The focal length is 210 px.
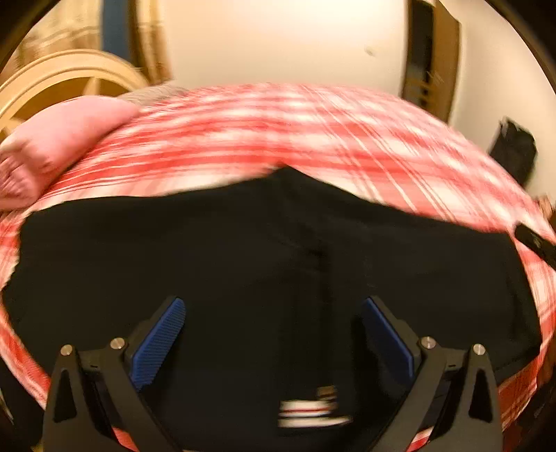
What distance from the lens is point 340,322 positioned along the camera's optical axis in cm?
10.8

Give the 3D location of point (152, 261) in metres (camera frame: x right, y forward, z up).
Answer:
(-0.088, 0.139, -0.018)

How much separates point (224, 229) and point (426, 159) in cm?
39.3

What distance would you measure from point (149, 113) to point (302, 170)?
0.74 metres

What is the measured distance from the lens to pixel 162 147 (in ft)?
1.12

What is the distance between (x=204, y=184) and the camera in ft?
0.77

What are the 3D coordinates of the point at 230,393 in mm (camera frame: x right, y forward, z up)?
(-20, 82, -76)

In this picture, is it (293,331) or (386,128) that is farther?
(386,128)

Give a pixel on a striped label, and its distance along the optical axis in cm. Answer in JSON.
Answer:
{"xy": [312, 411], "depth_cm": 7.6}

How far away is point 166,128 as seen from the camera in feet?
1.43

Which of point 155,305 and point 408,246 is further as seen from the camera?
point 408,246

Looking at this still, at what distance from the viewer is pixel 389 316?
8.1 centimetres

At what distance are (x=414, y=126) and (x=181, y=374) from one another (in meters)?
0.75

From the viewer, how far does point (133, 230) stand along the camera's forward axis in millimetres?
158

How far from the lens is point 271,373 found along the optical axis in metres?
0.09

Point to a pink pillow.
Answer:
[59,139]

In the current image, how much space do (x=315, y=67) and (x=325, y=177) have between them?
6.724 ft

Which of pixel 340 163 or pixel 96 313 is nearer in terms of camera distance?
pixel 96 313

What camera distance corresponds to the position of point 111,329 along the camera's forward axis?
9.9cm
